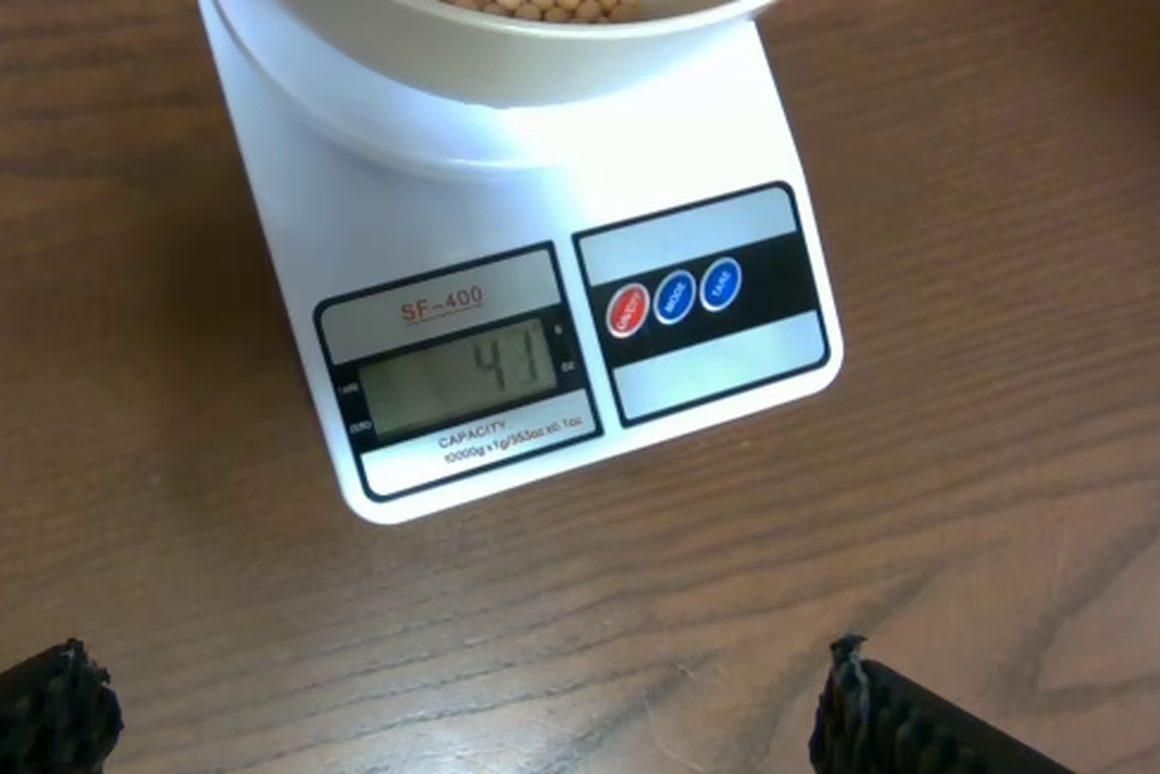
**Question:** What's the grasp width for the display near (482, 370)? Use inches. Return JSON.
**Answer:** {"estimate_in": 0.8}

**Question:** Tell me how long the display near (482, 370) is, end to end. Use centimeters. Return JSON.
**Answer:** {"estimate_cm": 5.1}

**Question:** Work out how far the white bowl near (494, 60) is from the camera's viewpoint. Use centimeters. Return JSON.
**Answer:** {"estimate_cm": 14.1}

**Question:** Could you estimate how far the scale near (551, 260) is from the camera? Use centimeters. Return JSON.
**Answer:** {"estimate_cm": 21.0}

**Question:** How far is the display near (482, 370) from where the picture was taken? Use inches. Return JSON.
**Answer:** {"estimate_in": 8.2}

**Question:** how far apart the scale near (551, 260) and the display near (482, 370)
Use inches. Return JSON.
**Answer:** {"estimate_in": 1.4}

